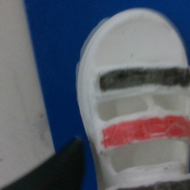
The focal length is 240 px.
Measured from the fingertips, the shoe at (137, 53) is 5.3 centimetres away.
